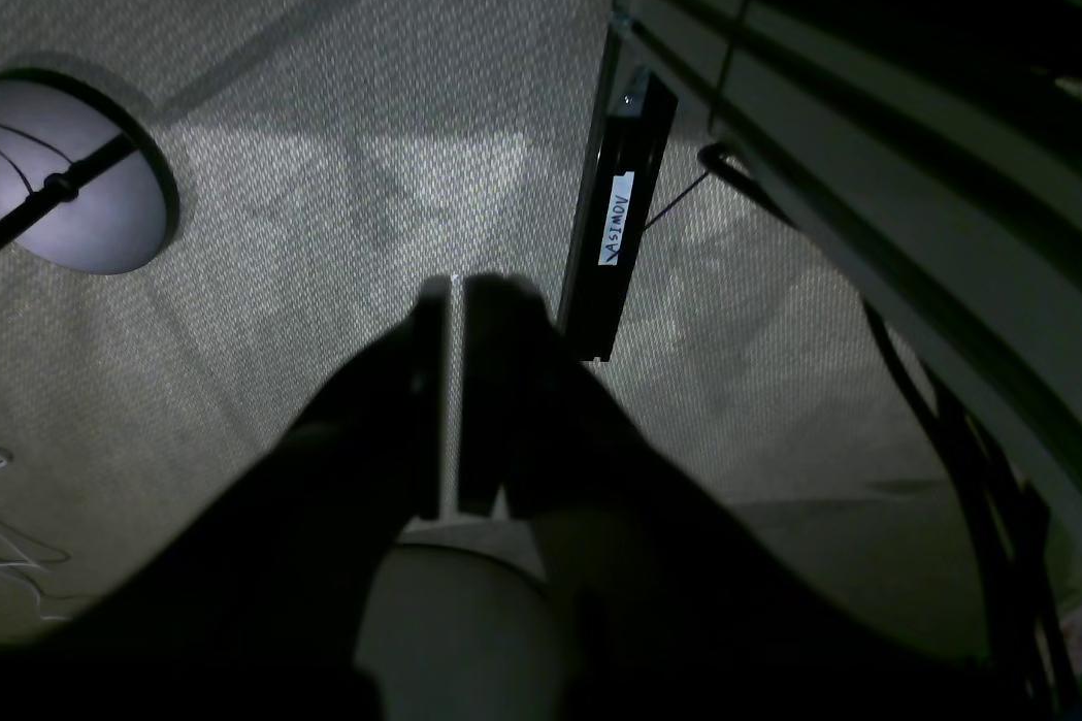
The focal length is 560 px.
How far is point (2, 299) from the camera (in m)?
0.68
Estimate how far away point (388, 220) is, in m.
0.58
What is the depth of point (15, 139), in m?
0.52
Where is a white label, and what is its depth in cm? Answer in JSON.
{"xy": [620, 215], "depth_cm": 56.0}
